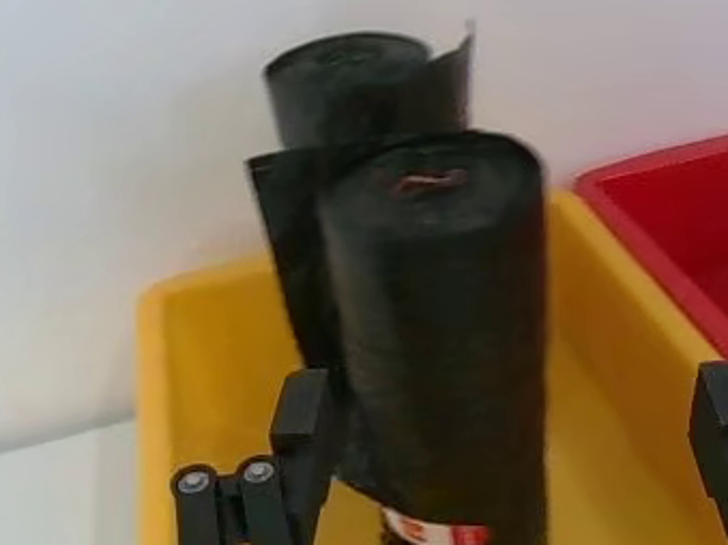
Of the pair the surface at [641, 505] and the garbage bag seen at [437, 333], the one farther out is the surface at [641, 505].
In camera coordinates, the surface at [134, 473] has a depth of 363 mm.
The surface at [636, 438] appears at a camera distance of 310 mm.
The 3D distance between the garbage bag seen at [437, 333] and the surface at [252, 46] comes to 191 mm.
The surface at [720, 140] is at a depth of 377 mm.
